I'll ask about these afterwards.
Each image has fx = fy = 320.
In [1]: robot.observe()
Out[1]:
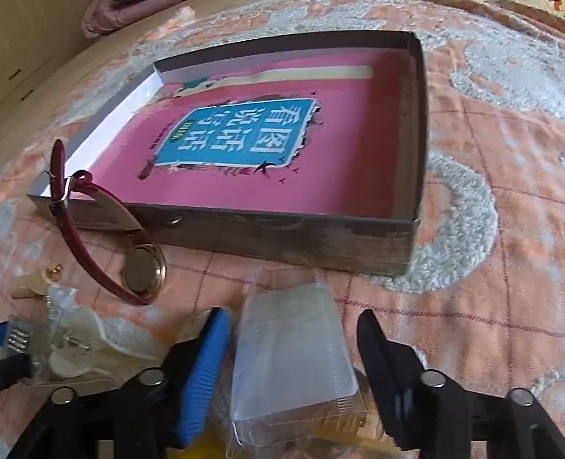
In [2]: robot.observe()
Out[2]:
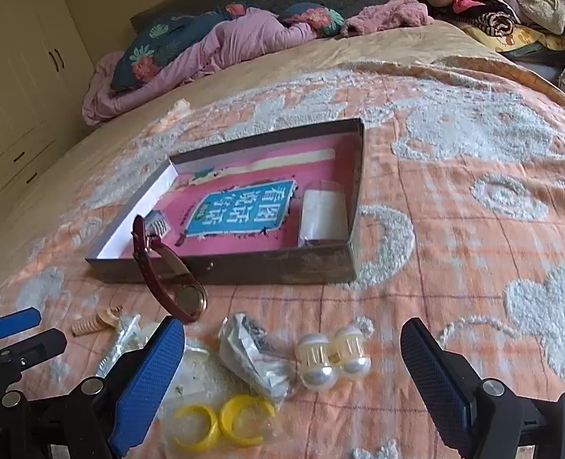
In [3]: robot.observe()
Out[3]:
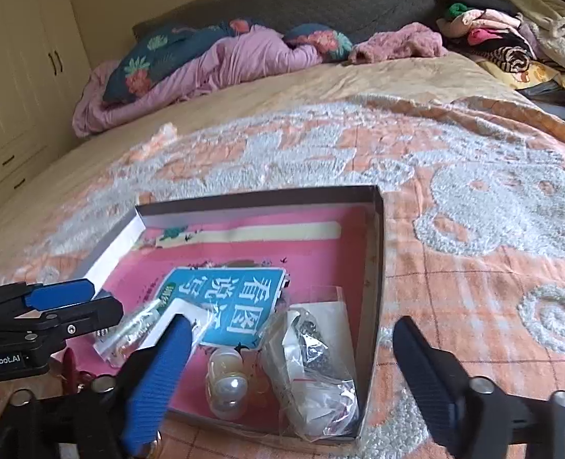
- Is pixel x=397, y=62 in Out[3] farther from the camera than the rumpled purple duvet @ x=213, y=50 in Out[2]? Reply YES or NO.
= NO
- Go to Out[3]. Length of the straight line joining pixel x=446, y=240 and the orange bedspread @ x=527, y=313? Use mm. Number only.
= 101
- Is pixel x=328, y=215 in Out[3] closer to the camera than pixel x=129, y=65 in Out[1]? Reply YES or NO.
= YES
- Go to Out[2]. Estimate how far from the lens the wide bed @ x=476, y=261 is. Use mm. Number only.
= 201
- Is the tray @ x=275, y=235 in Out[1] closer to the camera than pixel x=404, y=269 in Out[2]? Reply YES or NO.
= YES
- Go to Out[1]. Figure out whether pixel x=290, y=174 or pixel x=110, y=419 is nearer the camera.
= pixel x=110, y=419
